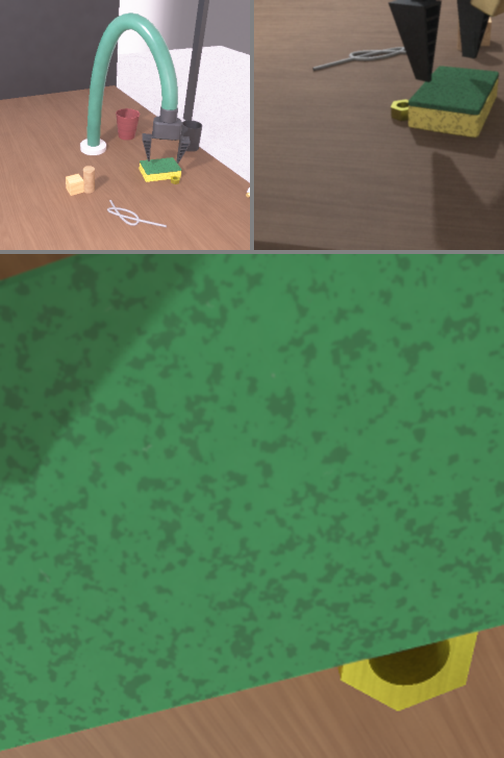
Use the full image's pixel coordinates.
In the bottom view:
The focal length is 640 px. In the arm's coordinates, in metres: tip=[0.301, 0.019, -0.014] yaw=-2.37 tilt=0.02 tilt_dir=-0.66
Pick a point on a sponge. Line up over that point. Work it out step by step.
Sponge: pixel (195, 450)
Going straight down, the gripper lands at: (214, 552)
Gap right in the picture ≈ -0.003 m
Gap up in the picture ≈ 0.017 m
Picture right, in the arm's axes = (cos(yaw), sin(yaw)) = (cos(-2.37), sin(-2.37)) = (-0.717, -0.697)
Picture up, in the arm's axes = (-sin(yaw), cos(yaw)) = (0.697, -0.717)
Move = gap right * picture right + gap up * picture up = -0.003 * (-0.717, -0.697) + 0.017 * (0.697, -0.717) = (0.014, -0.010) m
Goal = tip + move = (0.301, 0.019) + (0.014, -0.010) = (0.315, 0.009) m
Distance to move = sqrt(0.014^2 + (-0.010)^2) = 0.017 m
Lined up to begin with (within 0.02 m)? 0.017 < 0.02, so yes
